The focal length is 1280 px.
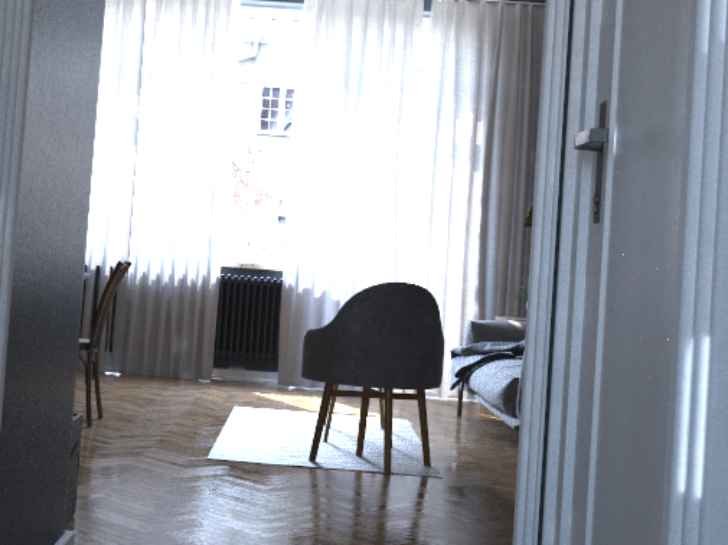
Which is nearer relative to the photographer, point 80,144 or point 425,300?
point 80,144

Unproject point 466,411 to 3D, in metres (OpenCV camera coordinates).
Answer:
(0.64, 0.87, 8.22)

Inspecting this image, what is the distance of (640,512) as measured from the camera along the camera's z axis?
188 cm

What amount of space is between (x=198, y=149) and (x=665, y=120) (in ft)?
23.5

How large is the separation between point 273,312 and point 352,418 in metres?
1.79

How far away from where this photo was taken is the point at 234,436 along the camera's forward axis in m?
6.21

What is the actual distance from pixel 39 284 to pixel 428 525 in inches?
77.9

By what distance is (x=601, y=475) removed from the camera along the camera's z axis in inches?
83.9

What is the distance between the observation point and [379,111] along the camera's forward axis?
887 cm

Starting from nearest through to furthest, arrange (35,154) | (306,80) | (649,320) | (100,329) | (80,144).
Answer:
(649,320)
(35,154)
(80,144)
(100,329)
(306,80)

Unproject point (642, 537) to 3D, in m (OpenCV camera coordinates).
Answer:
(0.39, 0.37, 1.87)

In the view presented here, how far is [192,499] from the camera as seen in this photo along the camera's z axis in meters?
4.54

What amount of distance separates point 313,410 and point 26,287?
4.90 metres

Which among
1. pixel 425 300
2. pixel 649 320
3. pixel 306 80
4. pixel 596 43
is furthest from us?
pixel 306 80

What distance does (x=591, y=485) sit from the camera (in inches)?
85.8

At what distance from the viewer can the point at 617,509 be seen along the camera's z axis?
2.01m

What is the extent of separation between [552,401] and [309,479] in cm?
293

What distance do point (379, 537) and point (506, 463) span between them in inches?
78.1

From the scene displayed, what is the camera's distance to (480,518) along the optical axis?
15.3ft

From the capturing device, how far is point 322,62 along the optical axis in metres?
8.91

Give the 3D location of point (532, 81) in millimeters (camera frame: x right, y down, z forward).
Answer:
(1167, -1330, 8928)

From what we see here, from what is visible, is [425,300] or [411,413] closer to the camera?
[425,300]

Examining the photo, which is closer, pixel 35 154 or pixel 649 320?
pixel 649 320
